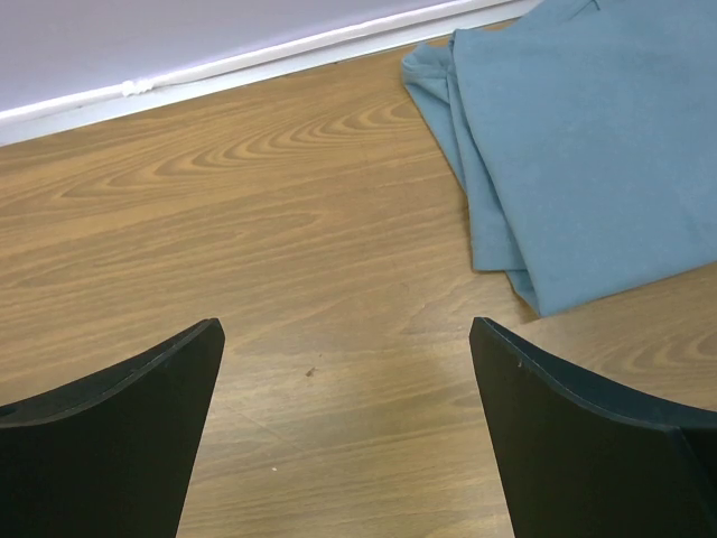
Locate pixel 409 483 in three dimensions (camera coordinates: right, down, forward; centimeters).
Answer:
(3.4, 15.2, 31.3)

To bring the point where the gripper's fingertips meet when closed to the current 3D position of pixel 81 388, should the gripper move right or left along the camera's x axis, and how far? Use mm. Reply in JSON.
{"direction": "left", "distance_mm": 51}

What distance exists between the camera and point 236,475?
12.93 inches

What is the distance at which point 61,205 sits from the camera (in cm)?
39.5

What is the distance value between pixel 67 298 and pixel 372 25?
1.188 ft

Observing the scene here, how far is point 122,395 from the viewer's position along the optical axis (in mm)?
89

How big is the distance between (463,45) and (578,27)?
0.314 feet

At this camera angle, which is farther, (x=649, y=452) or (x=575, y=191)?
(x=575, y=191)

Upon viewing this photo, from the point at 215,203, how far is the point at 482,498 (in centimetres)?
31.0

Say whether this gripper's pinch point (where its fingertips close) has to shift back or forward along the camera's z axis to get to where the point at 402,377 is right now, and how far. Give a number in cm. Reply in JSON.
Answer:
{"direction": "forward", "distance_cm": 17.9}

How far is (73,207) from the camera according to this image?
39.3 centimetres

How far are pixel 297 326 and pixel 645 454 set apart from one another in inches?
11.86

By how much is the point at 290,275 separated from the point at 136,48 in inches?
9.75

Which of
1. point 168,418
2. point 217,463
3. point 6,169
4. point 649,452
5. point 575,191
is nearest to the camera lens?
point 649,452

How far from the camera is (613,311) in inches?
12.58

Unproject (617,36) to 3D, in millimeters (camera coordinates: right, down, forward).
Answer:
(196, -179, 332)

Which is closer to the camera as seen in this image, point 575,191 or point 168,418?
point 168,418

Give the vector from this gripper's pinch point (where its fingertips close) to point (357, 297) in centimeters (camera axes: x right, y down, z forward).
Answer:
(0.3, 0.1, 19.6)

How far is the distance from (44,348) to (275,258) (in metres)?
0.213

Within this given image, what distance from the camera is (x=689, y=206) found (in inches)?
11.58

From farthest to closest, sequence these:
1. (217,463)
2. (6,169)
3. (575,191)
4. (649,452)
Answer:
(6,169) > (217,463) > (575,191) > (649,452)

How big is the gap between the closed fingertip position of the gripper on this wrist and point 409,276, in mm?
200

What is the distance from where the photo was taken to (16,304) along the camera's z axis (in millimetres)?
380

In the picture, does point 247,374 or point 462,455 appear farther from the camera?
point 247,374

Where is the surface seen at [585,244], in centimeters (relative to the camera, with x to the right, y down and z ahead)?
(15.2, -1.8, 29.6)

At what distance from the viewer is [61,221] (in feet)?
1.285

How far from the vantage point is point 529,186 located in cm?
31.1
